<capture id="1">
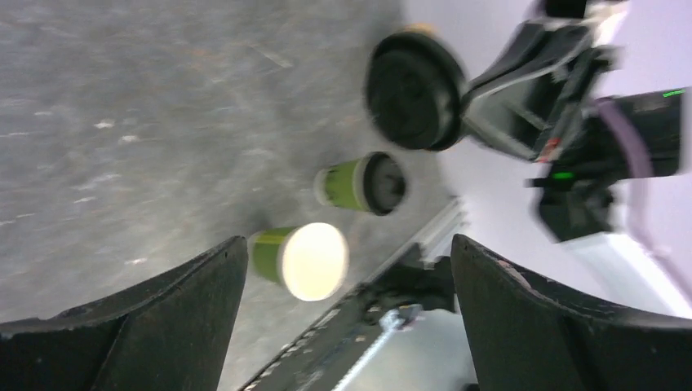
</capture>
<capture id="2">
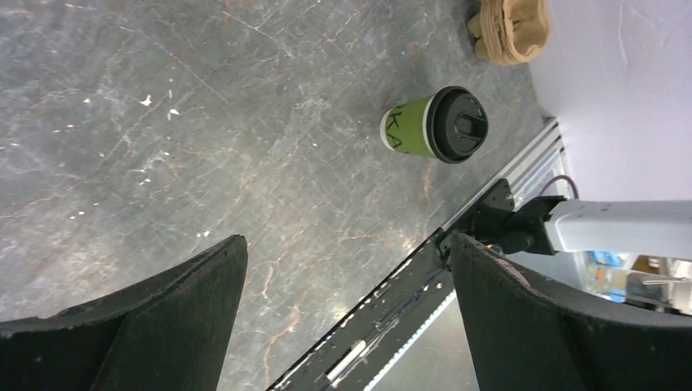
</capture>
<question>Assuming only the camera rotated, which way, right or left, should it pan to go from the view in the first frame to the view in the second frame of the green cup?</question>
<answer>left</answer>
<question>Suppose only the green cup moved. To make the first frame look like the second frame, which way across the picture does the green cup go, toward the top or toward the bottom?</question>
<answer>toward the top</answer>
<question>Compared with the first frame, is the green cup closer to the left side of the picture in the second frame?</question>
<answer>no</answer>
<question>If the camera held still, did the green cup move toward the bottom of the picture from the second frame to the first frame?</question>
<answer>yes</answer>
